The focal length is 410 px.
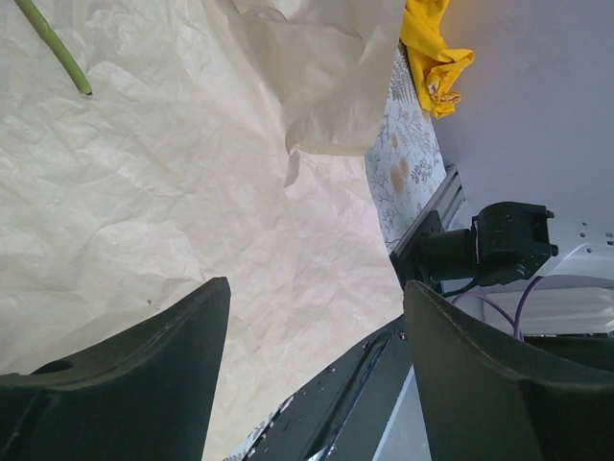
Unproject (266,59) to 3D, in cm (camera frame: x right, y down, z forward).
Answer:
(-2.7, -11.5, 27.9)

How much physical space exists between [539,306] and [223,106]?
69.1 cm

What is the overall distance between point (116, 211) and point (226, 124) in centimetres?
10.2

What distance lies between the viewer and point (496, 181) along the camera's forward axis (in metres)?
0.765

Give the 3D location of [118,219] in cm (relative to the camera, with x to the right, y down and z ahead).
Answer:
(-9.3, -0.5, 20.8)

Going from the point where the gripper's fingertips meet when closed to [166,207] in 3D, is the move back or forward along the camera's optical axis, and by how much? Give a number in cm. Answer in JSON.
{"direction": "forward", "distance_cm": 8.3}

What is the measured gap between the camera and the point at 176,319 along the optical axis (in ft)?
0.337

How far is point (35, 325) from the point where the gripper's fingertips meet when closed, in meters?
0.115

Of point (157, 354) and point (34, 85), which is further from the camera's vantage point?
point (34, 85)

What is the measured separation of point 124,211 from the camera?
0.211 m

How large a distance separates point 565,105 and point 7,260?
2.546 ft

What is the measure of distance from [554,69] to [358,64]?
54.8 cm

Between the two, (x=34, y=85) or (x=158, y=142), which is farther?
(x=158, y=142)

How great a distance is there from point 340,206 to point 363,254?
0.161ft

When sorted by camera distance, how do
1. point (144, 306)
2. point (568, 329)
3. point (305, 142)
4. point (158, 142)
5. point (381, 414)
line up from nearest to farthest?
point (144, 306), point (158, 142), point (305, 142), point (381, 414), point (568, 329)

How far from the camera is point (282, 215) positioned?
12.43 inches

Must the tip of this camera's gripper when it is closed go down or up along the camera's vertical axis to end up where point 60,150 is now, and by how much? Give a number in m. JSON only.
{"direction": "up", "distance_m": 0.056}

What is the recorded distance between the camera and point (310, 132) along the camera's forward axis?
32.6 centimetres

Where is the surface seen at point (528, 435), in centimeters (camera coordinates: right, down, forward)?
(3.3, 3.1, 6.0)

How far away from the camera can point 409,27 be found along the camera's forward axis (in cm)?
59.3

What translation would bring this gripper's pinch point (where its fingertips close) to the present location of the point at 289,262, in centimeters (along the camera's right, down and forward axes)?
(-1.7, 0.4, 16.4)

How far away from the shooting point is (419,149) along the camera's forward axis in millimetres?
618

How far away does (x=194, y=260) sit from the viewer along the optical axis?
0.242 meters

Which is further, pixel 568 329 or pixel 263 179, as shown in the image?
pixel 568 329

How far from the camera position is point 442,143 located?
779mm

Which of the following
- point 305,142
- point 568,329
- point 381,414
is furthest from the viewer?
point 568,329

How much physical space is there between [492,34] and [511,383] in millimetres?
753
